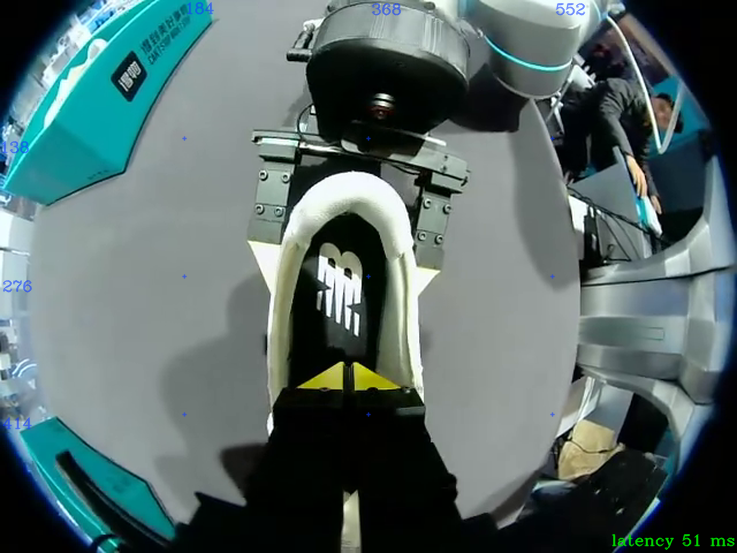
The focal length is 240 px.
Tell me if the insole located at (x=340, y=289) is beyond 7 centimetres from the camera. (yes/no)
yes
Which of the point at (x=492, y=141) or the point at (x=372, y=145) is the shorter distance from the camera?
the point at (x=372, y=145)
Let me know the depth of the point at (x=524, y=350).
22.2 centimetres
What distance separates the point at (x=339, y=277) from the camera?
16.0 centimetres
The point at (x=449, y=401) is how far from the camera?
20.4 centimetres
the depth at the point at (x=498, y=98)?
25.3 centimetres
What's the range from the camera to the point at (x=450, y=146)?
22.6 centimetres
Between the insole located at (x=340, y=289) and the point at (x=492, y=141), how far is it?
26.4 centimetres
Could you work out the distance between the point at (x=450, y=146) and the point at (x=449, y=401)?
26.4 centimetres
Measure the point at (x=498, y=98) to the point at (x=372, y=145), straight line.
31.6 centimetres
